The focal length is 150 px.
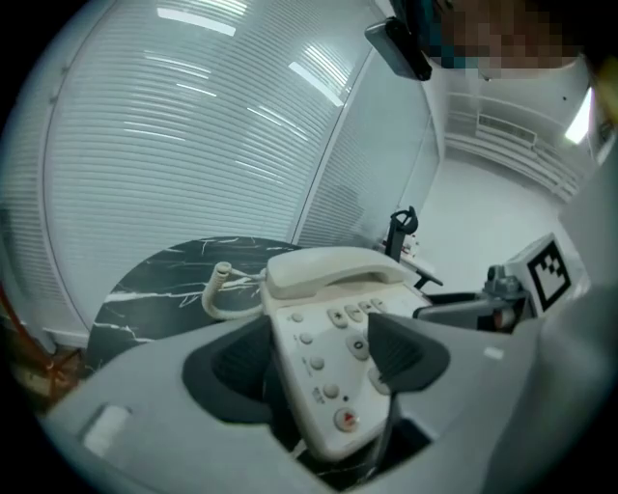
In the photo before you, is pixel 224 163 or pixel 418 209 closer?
pixel 224 163

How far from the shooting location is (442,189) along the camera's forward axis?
1710 millimetres

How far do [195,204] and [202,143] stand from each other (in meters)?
0.192

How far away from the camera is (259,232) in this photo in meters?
0.587

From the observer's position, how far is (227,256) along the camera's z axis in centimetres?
36.1

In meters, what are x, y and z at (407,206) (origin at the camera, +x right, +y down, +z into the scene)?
(1.107, -0.450, 1.475)

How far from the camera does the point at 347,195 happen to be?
2.604 ft

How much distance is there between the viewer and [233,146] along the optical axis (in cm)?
37.9

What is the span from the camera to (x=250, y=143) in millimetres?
405

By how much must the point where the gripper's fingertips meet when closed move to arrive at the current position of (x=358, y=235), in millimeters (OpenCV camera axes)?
(347, -129, 963)

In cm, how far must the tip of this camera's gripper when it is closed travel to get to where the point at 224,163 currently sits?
51.4

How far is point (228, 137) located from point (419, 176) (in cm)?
183.9

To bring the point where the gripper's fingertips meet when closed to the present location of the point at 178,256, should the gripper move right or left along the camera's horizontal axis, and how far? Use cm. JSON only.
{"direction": "left", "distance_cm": 32.2}

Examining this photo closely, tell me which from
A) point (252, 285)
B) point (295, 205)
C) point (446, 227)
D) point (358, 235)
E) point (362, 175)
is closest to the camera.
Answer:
point (252, 285)

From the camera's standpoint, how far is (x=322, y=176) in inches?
25.03

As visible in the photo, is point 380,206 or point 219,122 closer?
point 219,122

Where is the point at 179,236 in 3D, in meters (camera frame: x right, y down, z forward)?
(-0.451, -0.031, 0.394)

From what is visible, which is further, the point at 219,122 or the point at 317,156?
the point at 317,156

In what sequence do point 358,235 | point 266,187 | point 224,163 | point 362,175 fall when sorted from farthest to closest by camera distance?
point 358,235 > point 362,175 > point 266,187 > point 224,163

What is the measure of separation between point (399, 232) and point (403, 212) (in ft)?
0.527

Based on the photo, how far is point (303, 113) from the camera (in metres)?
0.444

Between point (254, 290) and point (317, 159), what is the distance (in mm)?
565

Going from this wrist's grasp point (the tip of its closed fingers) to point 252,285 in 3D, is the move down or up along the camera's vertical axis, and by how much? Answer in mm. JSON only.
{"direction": "down", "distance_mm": 34}

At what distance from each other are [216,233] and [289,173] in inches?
14.31

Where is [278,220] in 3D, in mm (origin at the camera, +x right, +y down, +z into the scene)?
(-145, -111, 619)

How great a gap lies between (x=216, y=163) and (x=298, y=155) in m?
0.307

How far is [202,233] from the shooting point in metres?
0.444
